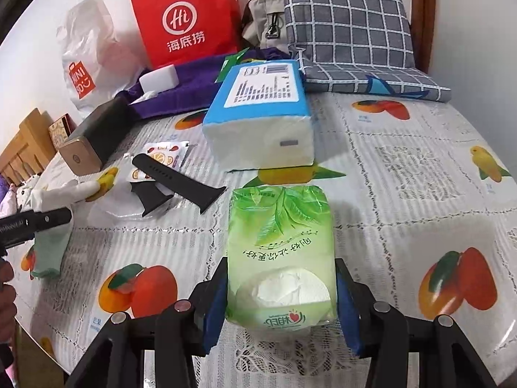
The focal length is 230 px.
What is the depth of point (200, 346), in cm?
6.1
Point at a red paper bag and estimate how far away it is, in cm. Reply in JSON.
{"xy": [199, 26], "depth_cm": 35.0}
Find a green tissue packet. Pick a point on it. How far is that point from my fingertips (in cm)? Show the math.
Where the fingertips would meet: at (284, 267), depth ≈ 12.9 cm
Green tissue packet: at (280, 241), depth ≈ 10.8 cm
Ahead = object depth - fingertip depth = 10.8 - 12.9 = -2.1 cm
Right of the fingertips ≈ -0.2 cm
Down from the fingertips ≈ -1.9 cm
Total distance = √(ahead² + right² + down²) = √((-2.1)² + (-0.2)² + (-1.9)²) = 2.8 cm
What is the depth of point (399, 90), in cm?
28.3
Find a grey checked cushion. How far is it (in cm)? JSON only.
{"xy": [347, 29], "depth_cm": 32.3}
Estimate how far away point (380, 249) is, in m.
0.145
